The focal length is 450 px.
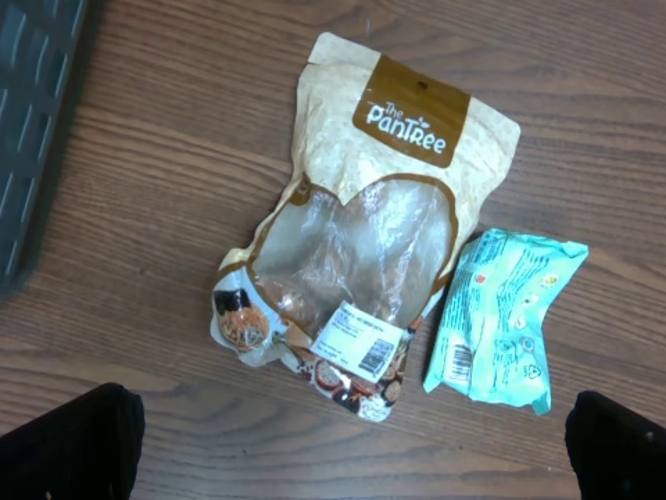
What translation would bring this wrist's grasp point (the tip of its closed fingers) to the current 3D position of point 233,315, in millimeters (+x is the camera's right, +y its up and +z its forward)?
(-62, -5, 177)

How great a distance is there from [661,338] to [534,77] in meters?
0.213

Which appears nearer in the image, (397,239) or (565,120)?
(397,239)

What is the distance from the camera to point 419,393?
1.020 ft

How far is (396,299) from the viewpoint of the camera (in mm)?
284

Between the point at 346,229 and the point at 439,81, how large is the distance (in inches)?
5.08

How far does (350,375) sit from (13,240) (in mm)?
207

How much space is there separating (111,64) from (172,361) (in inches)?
7.99

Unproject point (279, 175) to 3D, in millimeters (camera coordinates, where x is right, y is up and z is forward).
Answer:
(-36, 51, 310)

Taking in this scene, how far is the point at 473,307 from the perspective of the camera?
0.284 m

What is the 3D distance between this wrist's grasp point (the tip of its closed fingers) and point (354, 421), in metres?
0.230

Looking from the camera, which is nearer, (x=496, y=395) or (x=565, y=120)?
(x=496, y=395)

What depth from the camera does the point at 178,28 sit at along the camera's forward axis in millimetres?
309

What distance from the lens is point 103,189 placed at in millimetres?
304

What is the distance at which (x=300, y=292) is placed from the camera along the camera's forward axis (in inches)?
10.88

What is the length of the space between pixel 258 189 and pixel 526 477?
0.907 ft

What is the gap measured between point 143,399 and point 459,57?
32.1cm

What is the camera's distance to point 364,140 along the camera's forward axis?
0.280 metres

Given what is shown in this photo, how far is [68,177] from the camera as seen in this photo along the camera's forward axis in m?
0.303

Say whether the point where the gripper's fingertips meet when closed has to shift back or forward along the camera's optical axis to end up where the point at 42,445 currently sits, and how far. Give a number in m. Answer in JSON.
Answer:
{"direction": "back", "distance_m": 0.024}

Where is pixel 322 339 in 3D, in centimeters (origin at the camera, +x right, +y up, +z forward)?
(-0.6, -5.5, 27.7)

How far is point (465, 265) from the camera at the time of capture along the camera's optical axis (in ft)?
0.947

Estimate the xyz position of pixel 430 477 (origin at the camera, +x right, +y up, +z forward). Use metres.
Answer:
(0.068, -0.159, 0.310)

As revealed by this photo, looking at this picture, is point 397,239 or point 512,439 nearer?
point 397,239

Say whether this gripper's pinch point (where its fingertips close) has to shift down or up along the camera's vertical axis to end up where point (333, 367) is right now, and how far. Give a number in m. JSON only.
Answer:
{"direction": "down", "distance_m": 0.039}
